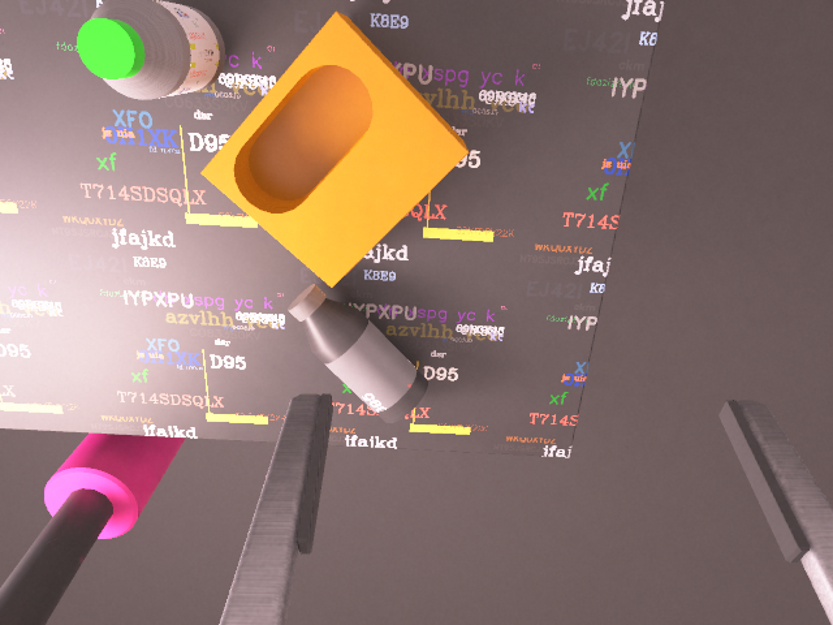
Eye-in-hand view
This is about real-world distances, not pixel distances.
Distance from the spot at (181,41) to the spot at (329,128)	4 inches
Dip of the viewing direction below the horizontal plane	66°
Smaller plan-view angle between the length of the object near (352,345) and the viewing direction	41°
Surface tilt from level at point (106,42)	0°
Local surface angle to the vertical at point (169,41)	33°
